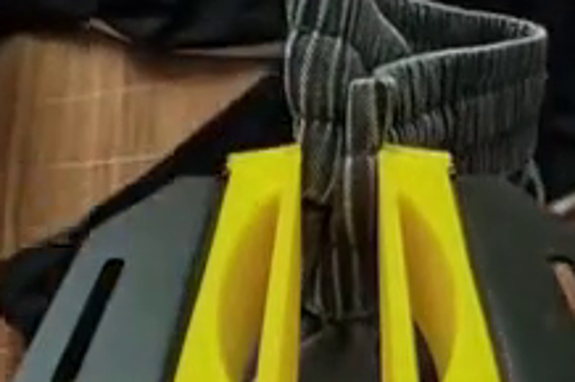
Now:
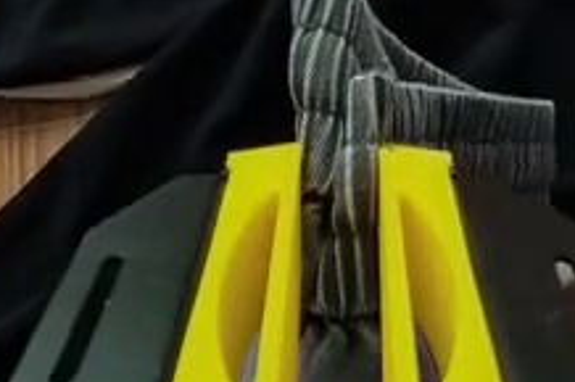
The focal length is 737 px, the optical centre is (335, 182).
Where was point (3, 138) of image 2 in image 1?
[203, 82]
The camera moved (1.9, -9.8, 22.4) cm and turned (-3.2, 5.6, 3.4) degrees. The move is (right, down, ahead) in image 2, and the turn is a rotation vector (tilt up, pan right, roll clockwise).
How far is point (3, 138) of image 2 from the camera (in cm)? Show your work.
Match in image 1: (203, 82)
Lens distortion: too large to triangulate
Estimated depth ~ 47.4 cm
